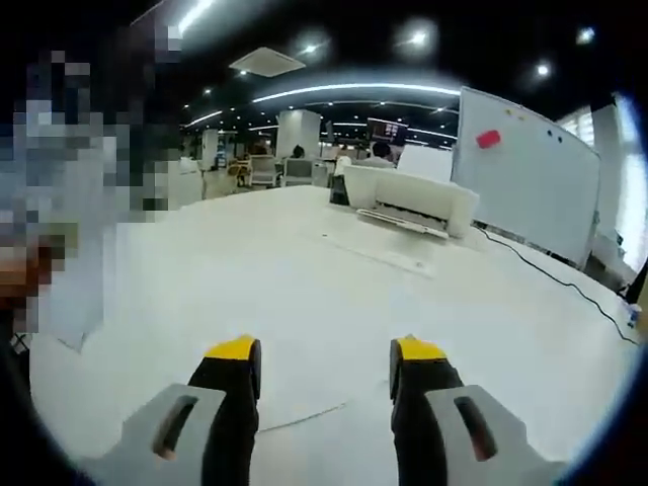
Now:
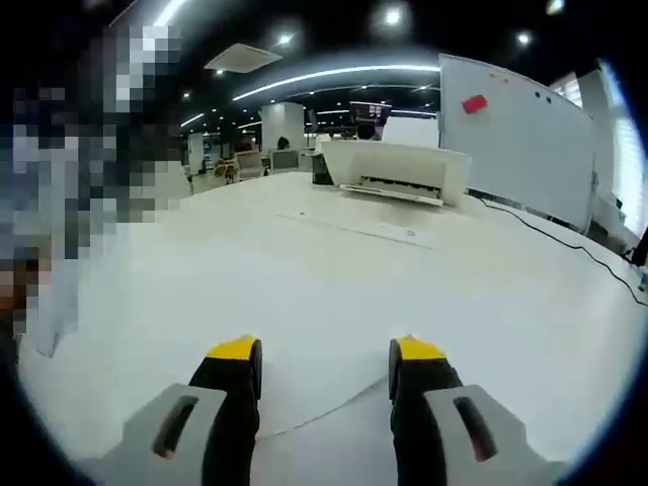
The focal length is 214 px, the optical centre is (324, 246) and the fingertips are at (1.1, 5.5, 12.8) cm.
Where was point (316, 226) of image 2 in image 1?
[329, 246]
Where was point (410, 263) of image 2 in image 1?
[414, 290]
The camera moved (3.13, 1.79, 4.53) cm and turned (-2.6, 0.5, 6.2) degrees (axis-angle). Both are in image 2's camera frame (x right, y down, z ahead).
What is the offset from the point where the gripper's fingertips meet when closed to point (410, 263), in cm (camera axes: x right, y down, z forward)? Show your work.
Match in image 1: (414, 290)
Lens distortion: small
Corrected for the turn = (414, 290) rotated by (2.6, -0.5, -6.2) degrees = (415, 270)
Disparity in y = 270 − 263 = 7 px, too small to triangulate
Depth ≈ 23.5 cm
Right of the camera ≈ 10.0 cm
Down from the camera ≈ 2.1 cm
Offset = (right, down, depth) − fingertips = (10.0, 2.1, 23.5) − (1.1, 5.5, 12.8) = (8.9, -3.4, 10.7) cm
If I closed now, would that point be between the fingertips? no
